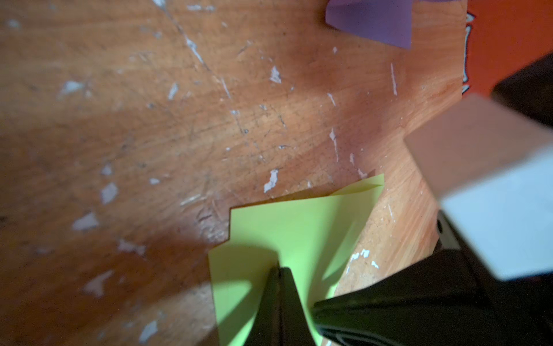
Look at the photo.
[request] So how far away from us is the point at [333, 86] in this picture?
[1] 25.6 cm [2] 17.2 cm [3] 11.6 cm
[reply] 3
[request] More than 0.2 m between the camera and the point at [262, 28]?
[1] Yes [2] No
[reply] 2
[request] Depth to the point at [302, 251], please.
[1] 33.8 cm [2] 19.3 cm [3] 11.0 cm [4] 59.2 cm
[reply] 3
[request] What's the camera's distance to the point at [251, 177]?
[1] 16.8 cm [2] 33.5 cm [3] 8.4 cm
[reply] 3
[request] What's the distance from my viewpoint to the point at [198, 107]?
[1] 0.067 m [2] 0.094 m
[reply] 1
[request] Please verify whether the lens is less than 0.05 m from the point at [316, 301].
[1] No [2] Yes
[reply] 1
